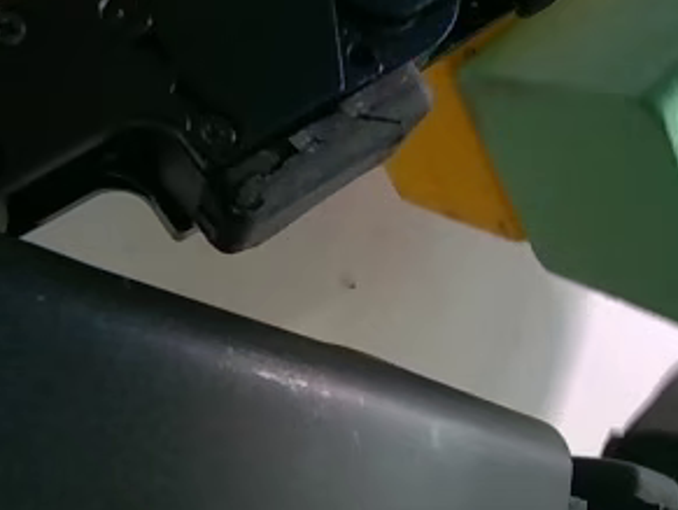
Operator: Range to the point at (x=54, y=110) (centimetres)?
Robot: 7.8cm
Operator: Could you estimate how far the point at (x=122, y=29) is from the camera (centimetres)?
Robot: 8.0cm
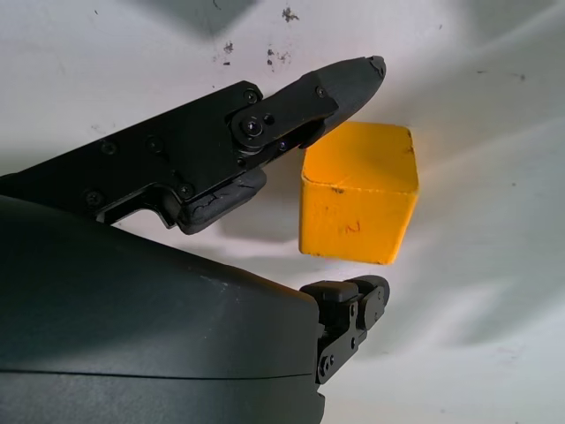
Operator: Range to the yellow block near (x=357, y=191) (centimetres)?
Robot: 13.8cm
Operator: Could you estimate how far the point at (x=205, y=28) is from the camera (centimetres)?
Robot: 14.6cm
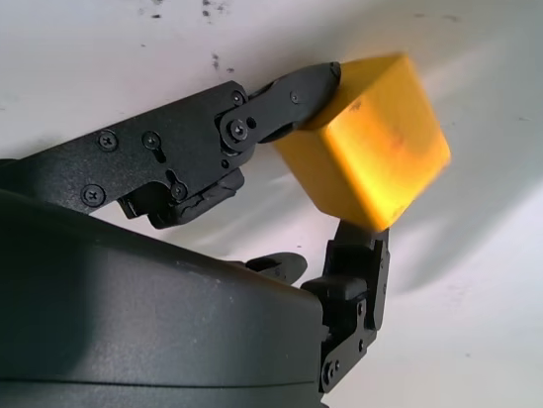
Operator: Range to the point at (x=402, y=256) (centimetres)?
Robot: 30.5cm
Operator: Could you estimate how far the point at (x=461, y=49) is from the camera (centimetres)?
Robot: 17.0cm
